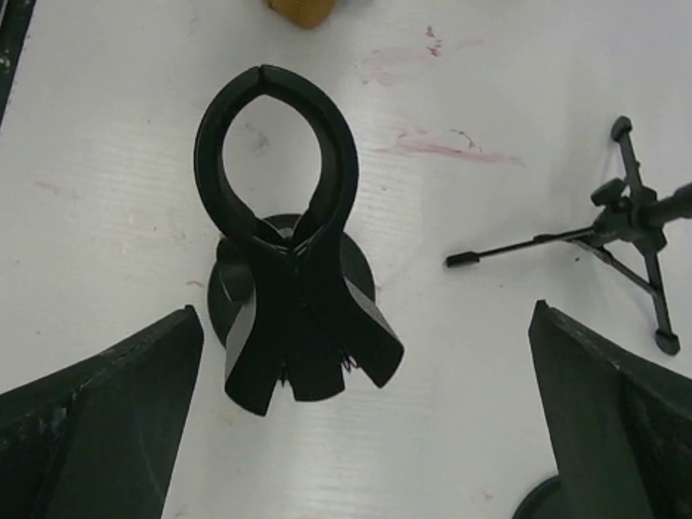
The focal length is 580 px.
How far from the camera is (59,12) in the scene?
1.354ft

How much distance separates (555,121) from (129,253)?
322 millimetres

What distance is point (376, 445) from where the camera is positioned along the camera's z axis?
0.39 meters

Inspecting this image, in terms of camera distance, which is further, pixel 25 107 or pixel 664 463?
pixel 25 107

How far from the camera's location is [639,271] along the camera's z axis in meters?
0.42

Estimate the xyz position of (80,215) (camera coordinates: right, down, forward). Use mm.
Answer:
(-174, -29, 394)

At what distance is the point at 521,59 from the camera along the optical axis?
43.9cm

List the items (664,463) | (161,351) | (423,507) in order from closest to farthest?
(664,463) → (161,351) → (423,507)

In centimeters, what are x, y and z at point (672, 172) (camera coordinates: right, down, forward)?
(25.7, -6.9, 43.6)

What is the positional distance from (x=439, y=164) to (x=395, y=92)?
0.06m

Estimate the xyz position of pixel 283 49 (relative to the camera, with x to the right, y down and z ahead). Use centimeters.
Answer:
(-4.5, -15.3, 42.3)

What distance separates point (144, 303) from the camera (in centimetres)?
38.9

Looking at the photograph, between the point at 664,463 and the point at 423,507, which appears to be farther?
the point at 423,507

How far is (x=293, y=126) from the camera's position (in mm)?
415

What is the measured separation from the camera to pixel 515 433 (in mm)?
395

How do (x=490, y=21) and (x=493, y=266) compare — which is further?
(x=490, y=21)

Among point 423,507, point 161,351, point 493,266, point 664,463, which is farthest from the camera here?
point 493,266

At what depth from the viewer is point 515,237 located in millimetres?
417

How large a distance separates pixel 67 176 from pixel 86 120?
0.04 metres

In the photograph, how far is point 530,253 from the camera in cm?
41.6

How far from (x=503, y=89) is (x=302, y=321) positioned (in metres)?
0.33

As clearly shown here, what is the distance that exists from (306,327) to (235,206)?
4.0 cm

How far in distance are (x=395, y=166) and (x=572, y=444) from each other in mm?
320
